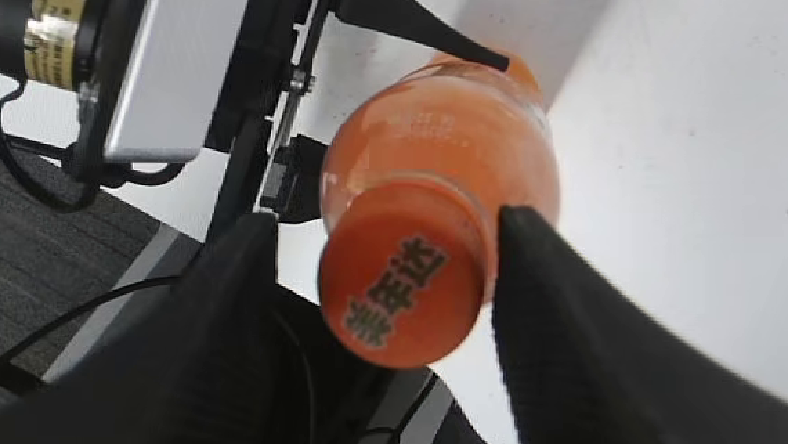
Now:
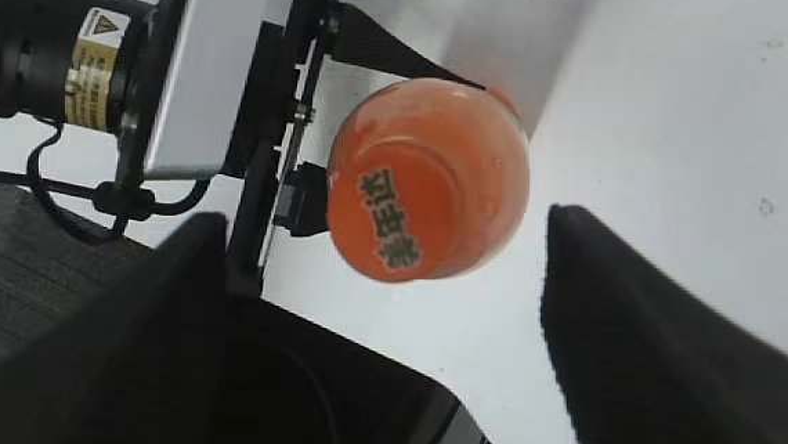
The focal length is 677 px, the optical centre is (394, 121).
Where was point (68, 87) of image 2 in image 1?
[27, 41]
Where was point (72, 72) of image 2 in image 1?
[32, 23]
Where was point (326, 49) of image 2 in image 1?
[331, 6]
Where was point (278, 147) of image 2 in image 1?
[270, 117]
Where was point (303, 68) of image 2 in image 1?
[302, 29]
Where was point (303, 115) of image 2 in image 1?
[300, 83]
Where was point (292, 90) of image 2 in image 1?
[288, 55]
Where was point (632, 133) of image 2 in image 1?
[662, 119]
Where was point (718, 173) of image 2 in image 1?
[752, 169]
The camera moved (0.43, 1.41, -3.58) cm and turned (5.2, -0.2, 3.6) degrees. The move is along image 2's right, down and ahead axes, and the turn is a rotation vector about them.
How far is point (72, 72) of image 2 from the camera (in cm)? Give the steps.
Same point in image 1: (32, 23)
Lens distortion: small
Corrected for the turn = (32, 23) rotated by (-5.2, 0.2, -3.6) degrees = (34, 108)
Parallax in x = 34 − 72 = -38 px
Pixels from centre = 34 − 394 = -360 px
Depth = (focal length × move right − pixels from centre × move ahead) ÷ parallax = (677 × 0.43 − (-360) × (-3.58)) ÷ (-38) = (291.11 − 1288.8) ÷ (-38) = -997.69 ÷ (-38) = 26.3 cm
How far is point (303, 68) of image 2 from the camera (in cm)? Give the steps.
Same point in image 1: (302, 29)
Lens distortion: small
Corrected for the turn = (302, 29) rotated by (-5.2, 0.2, -3.6) degrees = (301, 97)
Parallax in y = 97 − 68 = 29 px
Pixels from centre = 97 − 121 = -24 px
Depth = (focal length × move down − pixels from centre × move ahead) ÷ parallax = (677 × 1.41 − (-24) × (-3.58)) ÷ 29 = (954.57 − 85.92) ÷ 29 = 868.65 ÷ 29 = 30.0 cm
